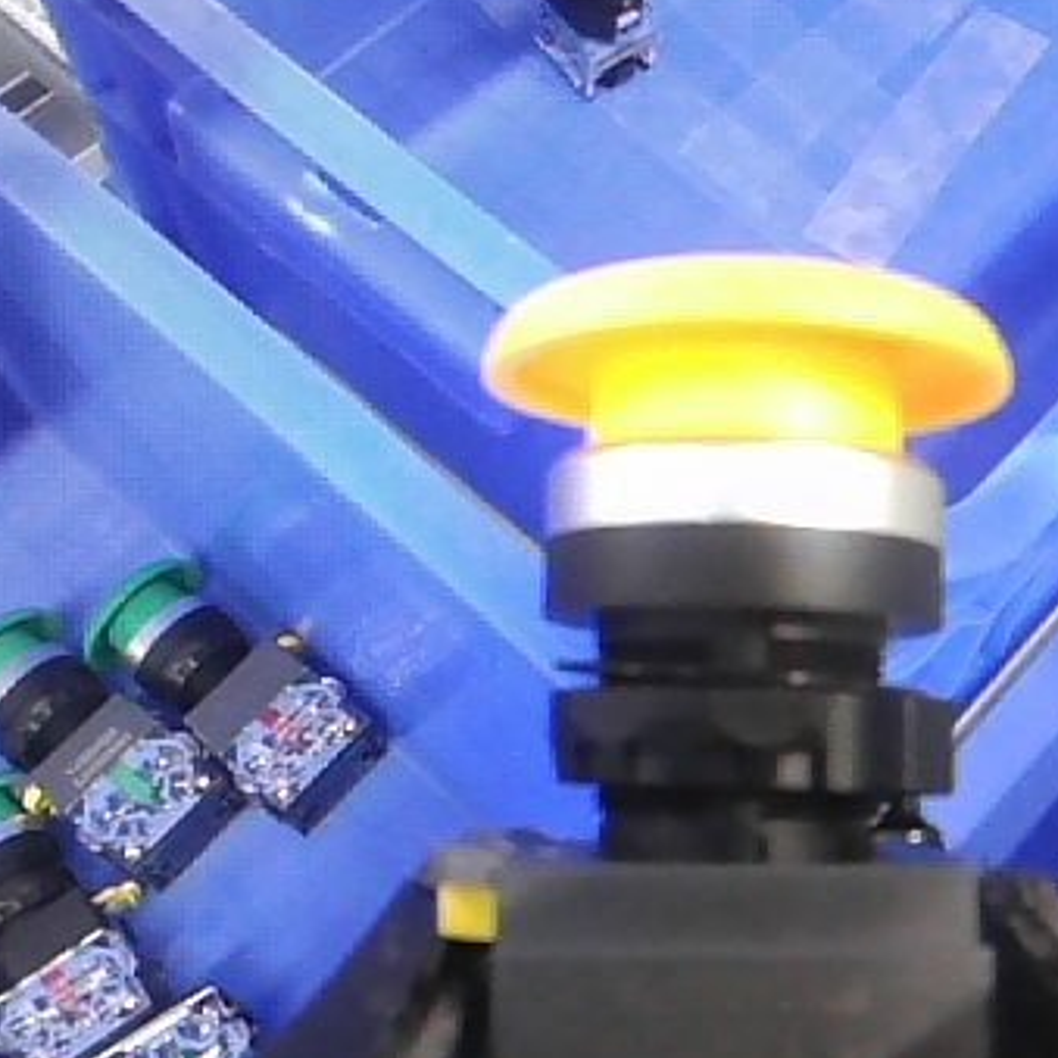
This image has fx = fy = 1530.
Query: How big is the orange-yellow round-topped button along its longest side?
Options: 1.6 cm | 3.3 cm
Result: 3.3 cm
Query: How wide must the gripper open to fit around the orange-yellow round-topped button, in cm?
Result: 1.1 cm
